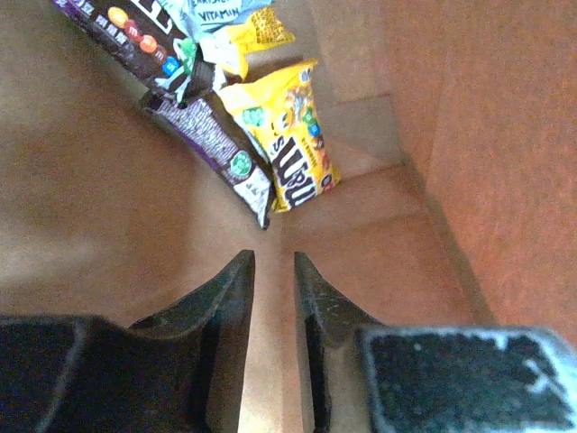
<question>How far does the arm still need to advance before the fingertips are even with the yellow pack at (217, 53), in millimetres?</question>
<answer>approximately 105 mm</answer>
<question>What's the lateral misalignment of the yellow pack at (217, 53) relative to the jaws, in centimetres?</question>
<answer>left: 4.0 cm</answer>
